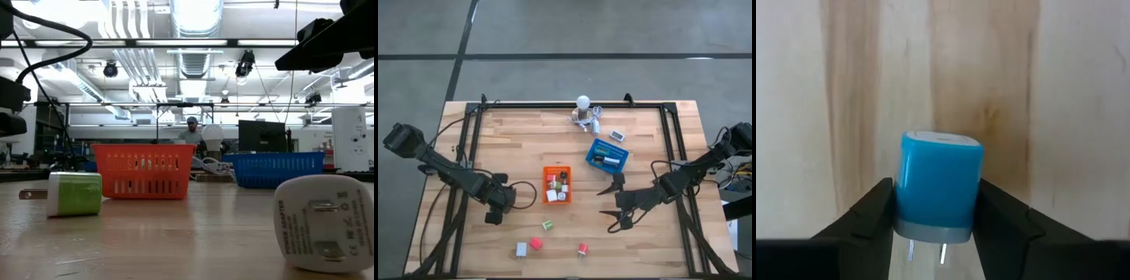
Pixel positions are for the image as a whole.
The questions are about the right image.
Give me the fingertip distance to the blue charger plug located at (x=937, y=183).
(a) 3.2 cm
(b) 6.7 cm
(a) 3.2 cm
